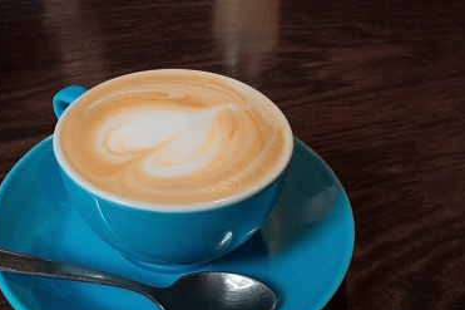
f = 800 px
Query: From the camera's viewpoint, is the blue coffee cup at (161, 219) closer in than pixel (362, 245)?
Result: yes
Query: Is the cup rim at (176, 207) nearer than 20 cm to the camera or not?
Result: no
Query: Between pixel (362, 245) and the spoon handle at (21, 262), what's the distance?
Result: 15.6 cm
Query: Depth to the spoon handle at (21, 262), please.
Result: 31.8 cm
